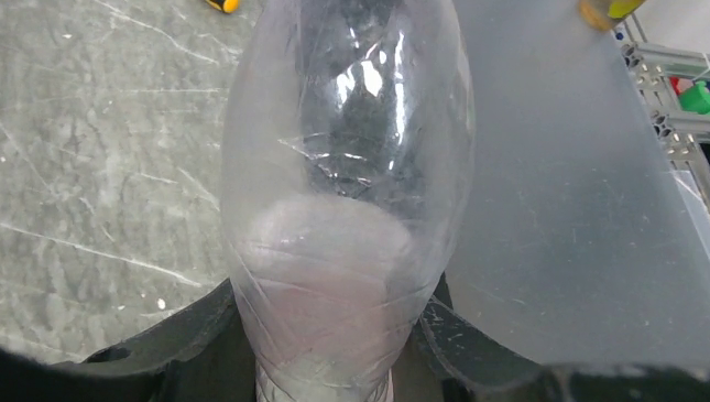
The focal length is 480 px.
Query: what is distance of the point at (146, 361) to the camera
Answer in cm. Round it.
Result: 7
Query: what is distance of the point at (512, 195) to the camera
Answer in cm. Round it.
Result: 53
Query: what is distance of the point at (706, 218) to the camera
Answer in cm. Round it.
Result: 63
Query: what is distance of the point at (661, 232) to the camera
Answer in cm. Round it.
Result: 59
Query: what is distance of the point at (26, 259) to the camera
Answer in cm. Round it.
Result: 35
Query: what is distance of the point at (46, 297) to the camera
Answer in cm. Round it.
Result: 35
